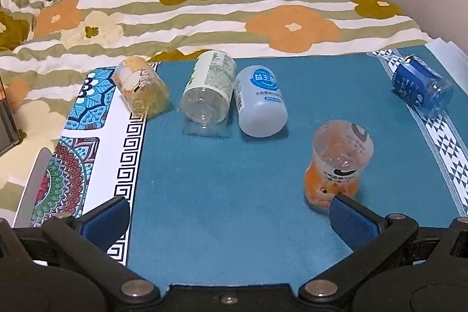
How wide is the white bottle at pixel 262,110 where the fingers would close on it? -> 2 in.
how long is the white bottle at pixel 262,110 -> 4 in.
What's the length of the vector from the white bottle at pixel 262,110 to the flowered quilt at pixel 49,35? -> 41 in.
